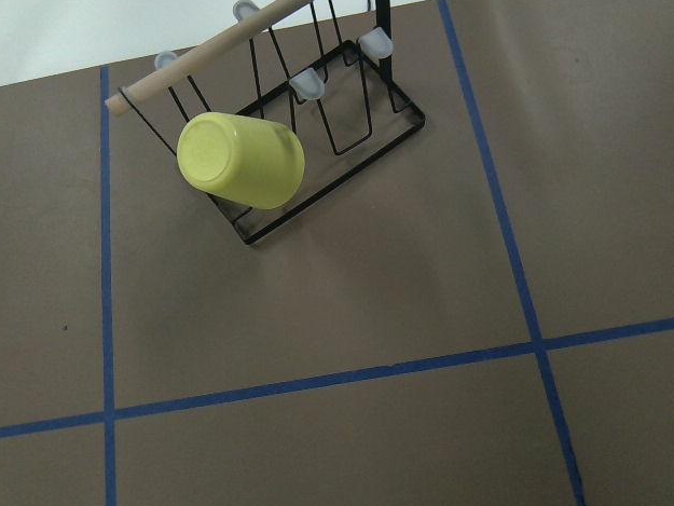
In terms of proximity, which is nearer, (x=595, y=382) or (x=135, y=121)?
(x=595, y=382)

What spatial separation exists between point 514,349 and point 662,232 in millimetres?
180

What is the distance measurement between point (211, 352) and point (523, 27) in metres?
0.48

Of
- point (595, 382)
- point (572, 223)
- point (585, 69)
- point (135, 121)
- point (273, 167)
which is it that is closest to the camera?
point (273, 167)

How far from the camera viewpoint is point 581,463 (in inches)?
16.71

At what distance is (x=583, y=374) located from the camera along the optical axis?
17.47 inches

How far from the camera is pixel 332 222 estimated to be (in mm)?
507

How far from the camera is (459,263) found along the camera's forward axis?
1.585 ft

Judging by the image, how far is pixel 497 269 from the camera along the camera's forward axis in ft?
1.57

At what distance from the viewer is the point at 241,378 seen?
1.554 feet

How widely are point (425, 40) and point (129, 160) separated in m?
0.35

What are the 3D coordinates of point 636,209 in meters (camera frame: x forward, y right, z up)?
(0.479, 0.287, 0.041)

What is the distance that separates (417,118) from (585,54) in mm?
192

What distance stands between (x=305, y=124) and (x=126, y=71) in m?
0.23

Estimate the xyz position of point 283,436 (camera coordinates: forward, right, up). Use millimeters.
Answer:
(455, -49, -167)

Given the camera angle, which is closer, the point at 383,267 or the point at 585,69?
the point at 383,267

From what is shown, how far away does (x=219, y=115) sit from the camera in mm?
356

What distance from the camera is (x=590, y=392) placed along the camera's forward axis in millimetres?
439

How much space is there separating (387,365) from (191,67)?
0.987ft

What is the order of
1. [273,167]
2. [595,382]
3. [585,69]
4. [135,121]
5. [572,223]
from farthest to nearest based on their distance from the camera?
[135,121], [585,69], [572,223], [595,382], [273,167]

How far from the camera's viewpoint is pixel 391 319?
18.69 inches

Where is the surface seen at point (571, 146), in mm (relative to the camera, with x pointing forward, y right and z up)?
(505, 236, 108)

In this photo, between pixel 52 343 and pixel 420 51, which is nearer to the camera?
pixel 52 343
